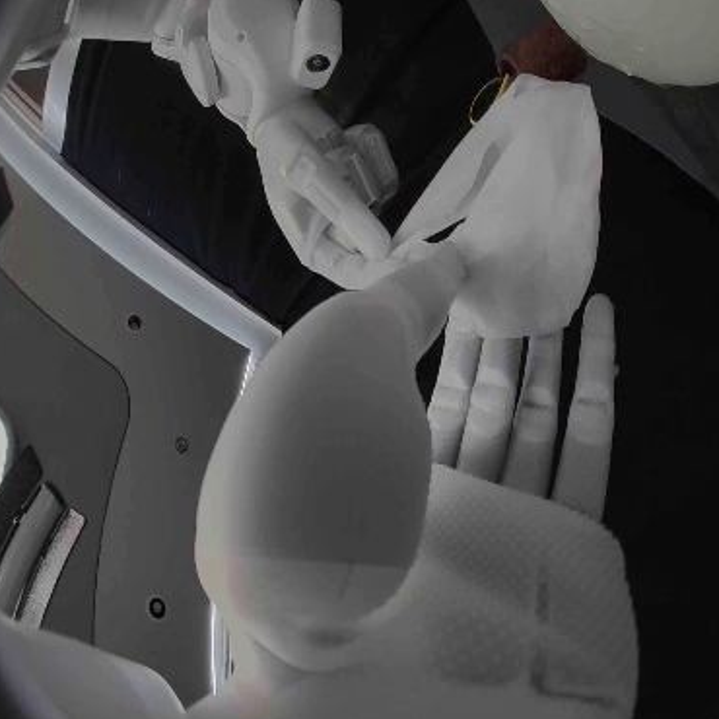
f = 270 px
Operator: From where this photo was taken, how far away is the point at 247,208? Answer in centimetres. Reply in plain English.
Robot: Around 118 cm.
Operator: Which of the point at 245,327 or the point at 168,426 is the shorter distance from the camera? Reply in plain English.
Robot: The point at 168,426 is nearer.
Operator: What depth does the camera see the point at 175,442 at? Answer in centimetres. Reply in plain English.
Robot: Approximately 115 cm.
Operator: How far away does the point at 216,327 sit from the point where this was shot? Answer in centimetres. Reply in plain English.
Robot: Looks like 151 cm.
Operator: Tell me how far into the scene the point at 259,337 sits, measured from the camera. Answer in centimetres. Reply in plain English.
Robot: That's 173 cm.
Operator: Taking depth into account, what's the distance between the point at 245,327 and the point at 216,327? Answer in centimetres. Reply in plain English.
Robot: Best guess: 21 cm.
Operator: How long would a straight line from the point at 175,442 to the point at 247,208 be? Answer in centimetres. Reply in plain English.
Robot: My estimate is 99 cm.
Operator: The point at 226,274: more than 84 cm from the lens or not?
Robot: Yes.
